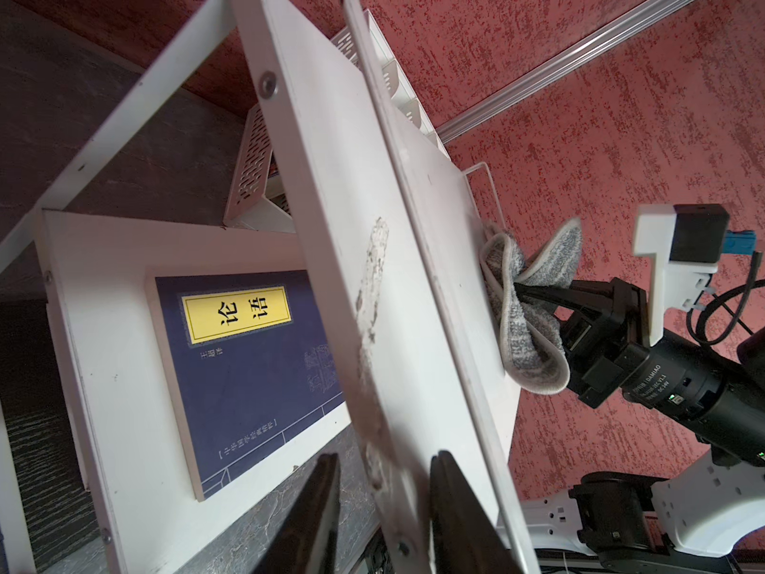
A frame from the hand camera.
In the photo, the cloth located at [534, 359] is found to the right of the gripper.
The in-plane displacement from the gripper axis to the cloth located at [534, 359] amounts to 11.2 centimetres to the right and 6.8 centimetres down.
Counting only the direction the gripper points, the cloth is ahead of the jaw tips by 13.0 centimetres.
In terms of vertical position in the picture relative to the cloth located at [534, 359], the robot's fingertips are further down.
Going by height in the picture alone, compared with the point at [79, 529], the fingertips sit higher.
